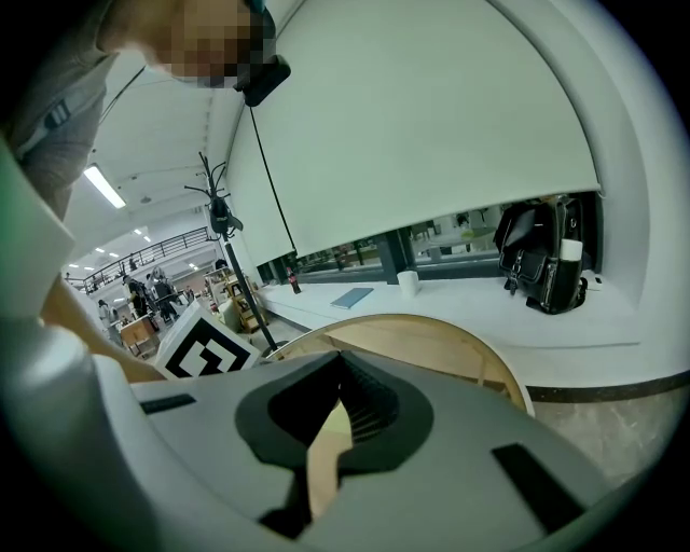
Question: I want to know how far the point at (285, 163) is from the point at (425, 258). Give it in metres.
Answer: approximately 1.19 meters

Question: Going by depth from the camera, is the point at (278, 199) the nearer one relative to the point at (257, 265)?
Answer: yes

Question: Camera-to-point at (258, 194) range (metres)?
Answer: approximately 1.54 meters

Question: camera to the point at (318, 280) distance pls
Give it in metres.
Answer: approximately 1.49 meters

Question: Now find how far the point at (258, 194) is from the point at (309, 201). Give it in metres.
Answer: approximately 0.95 meters

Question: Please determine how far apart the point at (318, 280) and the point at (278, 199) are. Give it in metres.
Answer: approximately 0.80 meters

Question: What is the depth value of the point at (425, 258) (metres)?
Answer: approximately 0.98 meters

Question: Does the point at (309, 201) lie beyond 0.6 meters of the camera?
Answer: yes

